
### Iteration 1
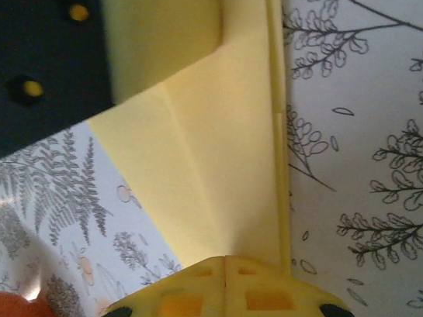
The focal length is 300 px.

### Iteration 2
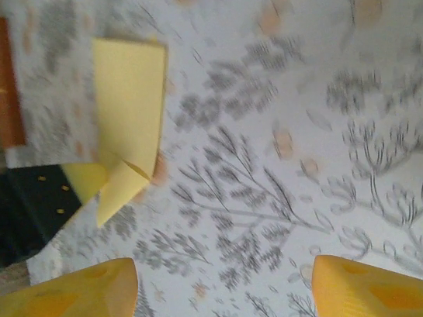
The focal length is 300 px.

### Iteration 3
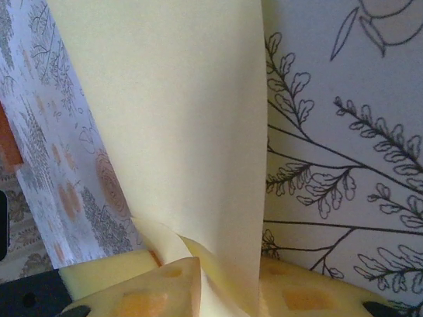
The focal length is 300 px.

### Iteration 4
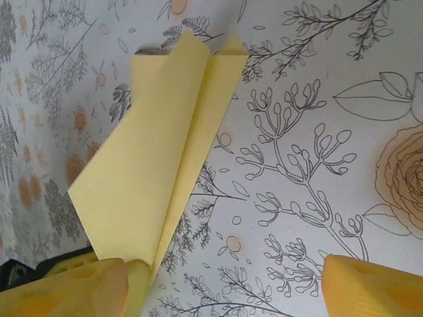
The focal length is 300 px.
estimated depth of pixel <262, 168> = 14.0 cm
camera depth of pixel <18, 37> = 31.1 cm
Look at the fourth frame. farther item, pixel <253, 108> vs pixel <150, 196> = pixel <150, 196>
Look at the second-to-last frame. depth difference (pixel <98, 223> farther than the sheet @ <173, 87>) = 13.2 cm
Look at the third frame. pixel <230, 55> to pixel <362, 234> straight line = 5.1 cm
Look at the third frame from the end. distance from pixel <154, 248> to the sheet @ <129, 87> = 13.8 cm
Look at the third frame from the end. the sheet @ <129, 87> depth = 25.3 cm
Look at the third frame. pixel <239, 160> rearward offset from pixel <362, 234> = 2.0 cm
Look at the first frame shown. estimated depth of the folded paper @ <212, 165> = 9.7 cm
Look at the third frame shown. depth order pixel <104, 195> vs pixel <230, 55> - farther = pixel <104, 195>
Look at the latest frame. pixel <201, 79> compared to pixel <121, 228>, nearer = pixel <201, 79>
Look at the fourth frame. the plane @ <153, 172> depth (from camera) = 15.7 cm
